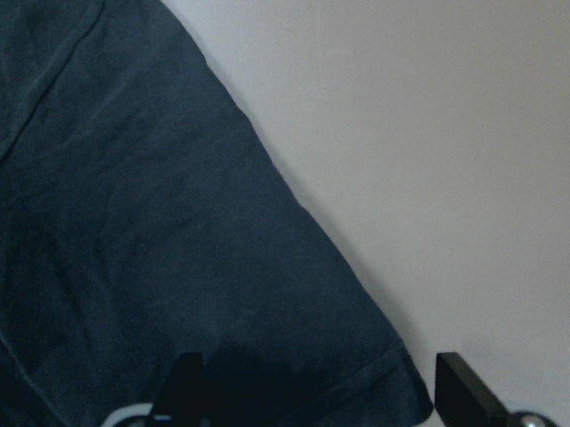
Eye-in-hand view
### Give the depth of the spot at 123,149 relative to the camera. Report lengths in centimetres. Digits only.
19.3

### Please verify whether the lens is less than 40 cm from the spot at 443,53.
yes

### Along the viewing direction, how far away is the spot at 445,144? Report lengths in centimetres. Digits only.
18.4

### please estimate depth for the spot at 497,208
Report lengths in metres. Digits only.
0.175

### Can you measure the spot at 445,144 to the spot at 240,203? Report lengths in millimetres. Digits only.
95

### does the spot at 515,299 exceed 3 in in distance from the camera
yes

